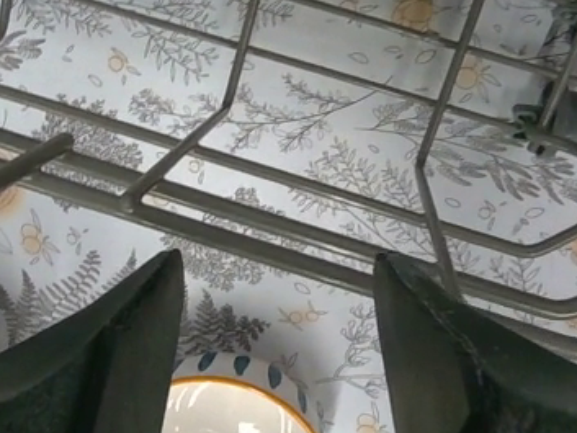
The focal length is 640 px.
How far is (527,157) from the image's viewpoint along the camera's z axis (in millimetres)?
305

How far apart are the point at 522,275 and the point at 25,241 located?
0.867 ft

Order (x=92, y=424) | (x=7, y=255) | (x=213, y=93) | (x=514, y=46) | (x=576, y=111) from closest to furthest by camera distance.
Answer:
(x=92, y=424), (x=576, y=111), (x=514, y=46), (x=213, y=93), (x=7, y=255)

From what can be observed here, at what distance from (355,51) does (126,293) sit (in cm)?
21.8

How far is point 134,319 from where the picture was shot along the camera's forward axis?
10.2cm

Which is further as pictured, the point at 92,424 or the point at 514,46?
the point at 514,46

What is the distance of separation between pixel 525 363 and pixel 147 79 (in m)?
0.269

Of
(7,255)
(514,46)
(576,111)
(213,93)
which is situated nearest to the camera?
(576,111)

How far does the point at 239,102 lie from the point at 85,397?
0.245 meters

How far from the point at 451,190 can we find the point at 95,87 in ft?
0.606

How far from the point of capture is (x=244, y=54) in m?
0.301

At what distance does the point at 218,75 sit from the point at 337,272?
0.552 ft

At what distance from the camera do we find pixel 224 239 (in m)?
0.167

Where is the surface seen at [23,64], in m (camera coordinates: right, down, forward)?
(-0.135, -0.077, 0.317)

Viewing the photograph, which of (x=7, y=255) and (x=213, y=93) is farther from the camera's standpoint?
(x=7, y=255)

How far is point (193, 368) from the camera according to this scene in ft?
1.034

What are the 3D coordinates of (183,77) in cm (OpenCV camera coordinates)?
(-5.1, -6.8, 31.0)

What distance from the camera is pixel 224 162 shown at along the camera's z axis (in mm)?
311

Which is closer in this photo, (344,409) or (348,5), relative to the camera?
(348,5)

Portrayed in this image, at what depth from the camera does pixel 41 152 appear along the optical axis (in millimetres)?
169

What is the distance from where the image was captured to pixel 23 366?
0.252ft

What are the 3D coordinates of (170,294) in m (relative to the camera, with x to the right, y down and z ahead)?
(-0.024, 0.016, 0.132)

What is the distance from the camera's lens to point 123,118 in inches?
12.65
